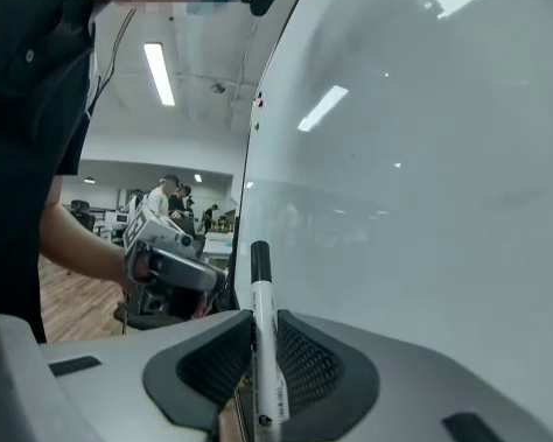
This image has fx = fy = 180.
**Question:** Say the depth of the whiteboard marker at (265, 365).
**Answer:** 9.1 centimetres

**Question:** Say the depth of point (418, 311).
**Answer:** 7.3 centimetres

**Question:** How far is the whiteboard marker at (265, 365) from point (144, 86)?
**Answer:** 380.9 centimetres

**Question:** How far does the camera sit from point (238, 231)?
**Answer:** 75.6 centimetres

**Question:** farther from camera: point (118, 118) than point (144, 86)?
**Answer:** yes

